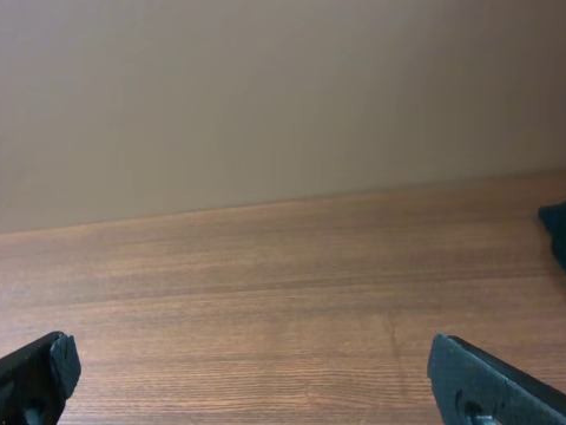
**Question:** What's the distance to the point at x=537, y=257 from the camera position? (in cm) Reply in plain English.
**Answer:** Looks like 42.3 cm.

**Question:** Can you tell me which is farther away, the point at x=192, y=194 or the point at x=103, y=337? Reply in plain English.
**Answer:** It's the point at x=192, y=194.

**Question:** what depth is the point at x=497, y=143 at
(in cm) Reply in plain English.
**Answer:** Roughly 59.2 cm.

